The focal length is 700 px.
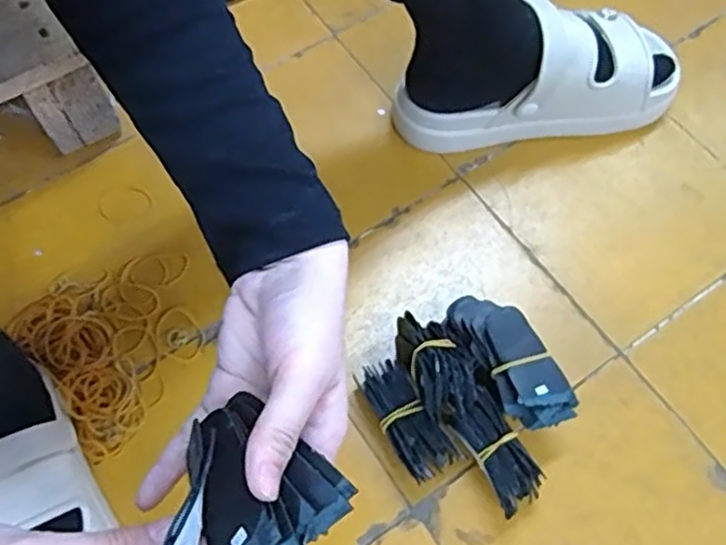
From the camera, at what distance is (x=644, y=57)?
1.923 ft

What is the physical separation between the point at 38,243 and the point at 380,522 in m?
0.357

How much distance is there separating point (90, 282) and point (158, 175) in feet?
0.368

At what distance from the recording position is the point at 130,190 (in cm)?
60.8

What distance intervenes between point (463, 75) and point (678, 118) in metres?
0.218

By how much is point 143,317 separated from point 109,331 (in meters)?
0.028

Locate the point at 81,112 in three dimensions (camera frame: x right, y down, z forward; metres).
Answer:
(-0.233, -0.133, 0.581)

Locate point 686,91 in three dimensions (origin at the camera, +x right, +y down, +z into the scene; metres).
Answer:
(0.298, -0.167, 0.642)

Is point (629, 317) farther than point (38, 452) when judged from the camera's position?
Yes

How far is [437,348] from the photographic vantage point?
0.484m

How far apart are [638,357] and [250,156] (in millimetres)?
359

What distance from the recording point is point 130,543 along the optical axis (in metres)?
0.266

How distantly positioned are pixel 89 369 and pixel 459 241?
0.309m

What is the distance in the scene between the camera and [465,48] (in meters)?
0.538

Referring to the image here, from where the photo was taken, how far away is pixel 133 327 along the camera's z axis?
1.809ft

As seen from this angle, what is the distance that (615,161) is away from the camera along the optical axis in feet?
2.031

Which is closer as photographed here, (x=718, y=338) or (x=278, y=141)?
(x=278, y=141)

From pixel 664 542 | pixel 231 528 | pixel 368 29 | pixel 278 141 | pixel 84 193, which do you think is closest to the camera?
pixel 231 528

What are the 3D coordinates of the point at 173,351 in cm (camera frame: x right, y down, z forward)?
(-14.7, 6.1, 54.6)

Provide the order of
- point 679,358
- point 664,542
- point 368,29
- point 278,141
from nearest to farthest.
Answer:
point 278,141, point 664,542, point 679,358, point 368,29

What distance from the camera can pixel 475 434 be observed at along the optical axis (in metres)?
0.484

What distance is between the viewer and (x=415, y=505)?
496 mm

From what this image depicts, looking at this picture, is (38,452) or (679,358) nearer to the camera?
(38,452)
